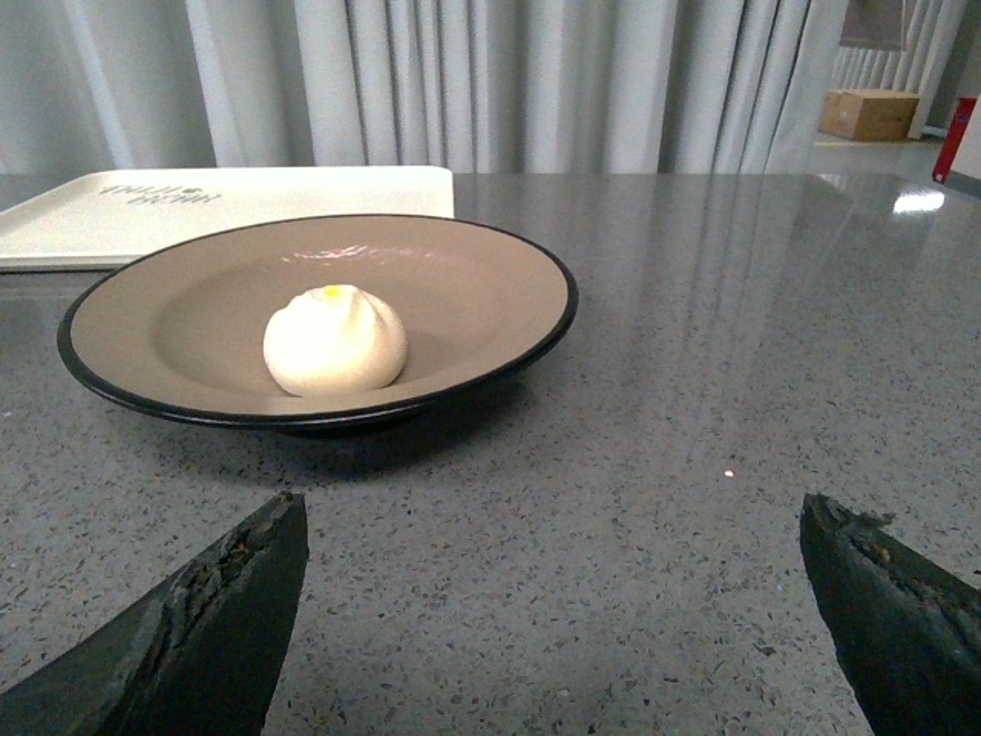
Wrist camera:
Going 0.31 meters along the direction the fingers point: short of the plate seen at (161, 338) still? Format: JSON
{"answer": false}
Determine the left-right offset of the plate seen at (161, 338) from the fingertips. [meters] Format: JSON Positive means right.
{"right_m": -0.160}
